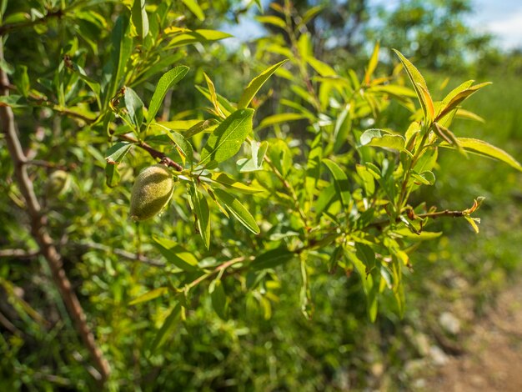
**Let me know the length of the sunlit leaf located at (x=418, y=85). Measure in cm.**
Approximately 4.3cm.

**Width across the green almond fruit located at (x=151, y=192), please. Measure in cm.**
2.3cm, roughly.

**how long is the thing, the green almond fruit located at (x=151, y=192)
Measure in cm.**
Looks like 3.6cm.

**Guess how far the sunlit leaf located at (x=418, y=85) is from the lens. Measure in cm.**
37.0cm.

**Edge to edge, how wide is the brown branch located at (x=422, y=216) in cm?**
I'd estimate 0.3cm.

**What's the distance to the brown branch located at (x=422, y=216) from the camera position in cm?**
The brown branch located at (x=422, y=216) sits about 43.2cm away.

